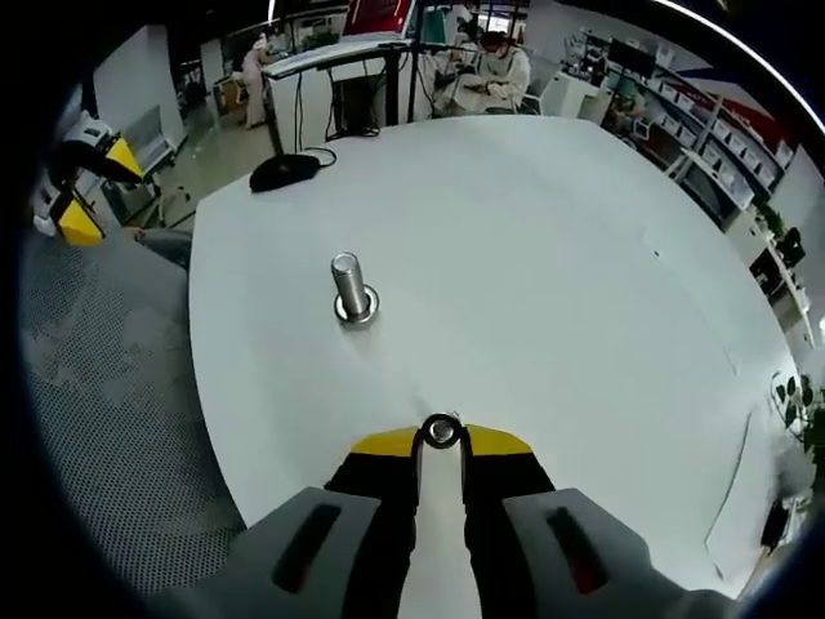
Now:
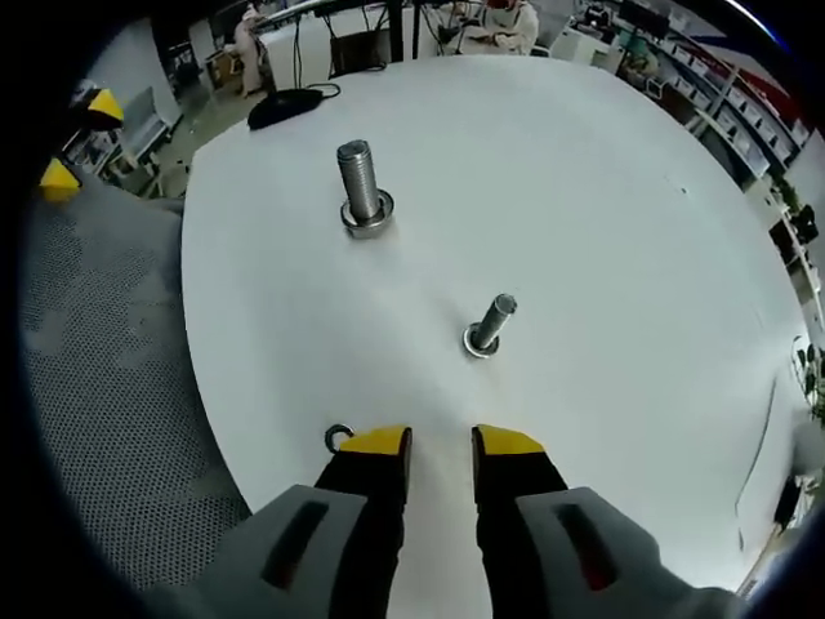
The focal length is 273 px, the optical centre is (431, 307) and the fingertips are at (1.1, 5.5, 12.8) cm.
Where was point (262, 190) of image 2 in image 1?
[264, 263]
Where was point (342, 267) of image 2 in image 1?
[335, 354]
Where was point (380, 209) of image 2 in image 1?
[368, 306]
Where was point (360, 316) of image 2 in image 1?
[351, 397]
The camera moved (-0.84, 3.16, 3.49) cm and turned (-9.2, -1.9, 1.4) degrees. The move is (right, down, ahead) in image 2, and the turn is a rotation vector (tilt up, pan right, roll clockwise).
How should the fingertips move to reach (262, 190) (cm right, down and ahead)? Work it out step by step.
In image 1: (264, 263)
Lens distortion: too large to triangulate
Estimated depth ≈ 20.5 cm
Right of the camera ≈ -16.0 cm
Down from the camera ≈ -11.1 cm
Offset = (right, down, depth) − fingertips = (-16.0, -11.1, 20.5) − (1.1, 5.5, 12.8) = (-17.1, -16.6, 7.7) cm
Between the fingers? no
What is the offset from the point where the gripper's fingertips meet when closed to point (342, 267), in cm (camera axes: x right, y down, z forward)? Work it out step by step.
In image 1: (335, 354)
Lens distortion: too large to triangulate
Estimated depth ≈ 17.2 cm
Right of the camera ≈ -5.9 cm
Down from the camera ≈ -2.6 cm
Offset = (right, down, depth) − fingertips = (-5.9, -2.6, 17.2) − (1.1, 5.5, 12.8) = (-7.0, -8.1, 4.4) cm
Between the fingers? no
